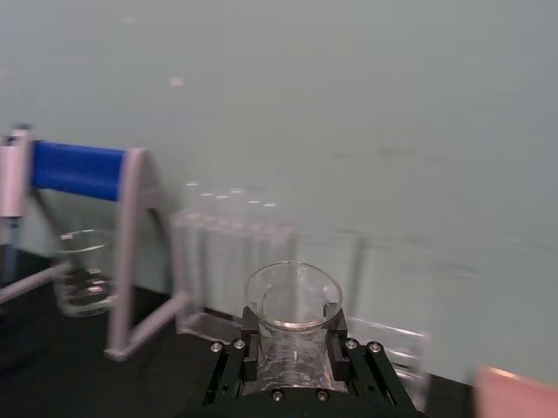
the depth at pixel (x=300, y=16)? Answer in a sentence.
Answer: Pixel (x=300, y=16) sits about 0.390m away.
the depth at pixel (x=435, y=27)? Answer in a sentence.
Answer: Pixel (x=435, y=27) sits about 0.341m away.
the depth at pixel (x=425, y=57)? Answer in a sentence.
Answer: Pixel (x=425, y=57) sits about 0.352m away.
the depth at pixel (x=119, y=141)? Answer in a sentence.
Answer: Pixel (x=119, y=141) sits about 0.555m away.
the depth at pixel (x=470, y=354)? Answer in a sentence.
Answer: Pixel (x=470, y=354) sits about 0.418m away.
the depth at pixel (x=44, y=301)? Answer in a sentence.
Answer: Pixel (x=44, y=301) sits about 0.569m away.
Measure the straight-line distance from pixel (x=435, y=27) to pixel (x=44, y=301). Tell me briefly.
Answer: Somewhere around 0.682m.
